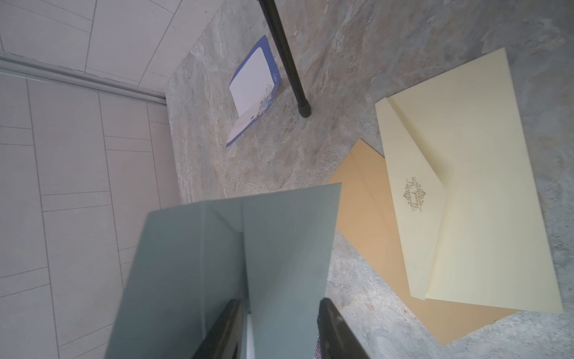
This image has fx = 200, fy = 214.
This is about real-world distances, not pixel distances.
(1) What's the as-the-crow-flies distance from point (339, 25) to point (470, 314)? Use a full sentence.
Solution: Between point (339, 25) and point (470, 314), the distance is 359 millimetres.
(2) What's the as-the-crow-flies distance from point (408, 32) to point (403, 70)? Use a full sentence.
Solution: Between point (408, 32) and point (403, 70), the distance is 37 millimetres.
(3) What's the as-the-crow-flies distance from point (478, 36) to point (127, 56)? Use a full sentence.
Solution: Between point (478, 36) and point (127, 56), the distance is 703 millimetres.
